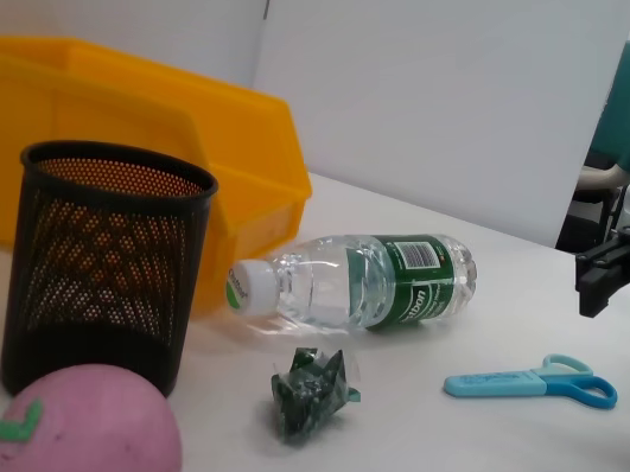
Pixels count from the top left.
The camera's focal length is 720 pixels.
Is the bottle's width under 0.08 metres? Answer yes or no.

Yes

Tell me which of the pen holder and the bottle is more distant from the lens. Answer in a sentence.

Of the pen holder and the bottle, the one sitting further away is the bottle.

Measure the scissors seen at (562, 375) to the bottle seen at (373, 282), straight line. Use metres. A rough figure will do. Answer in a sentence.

The real-world distance between the scissors seen at (562, 375) and the bottle seen at (373, 282) is approximately 0.14 metres.

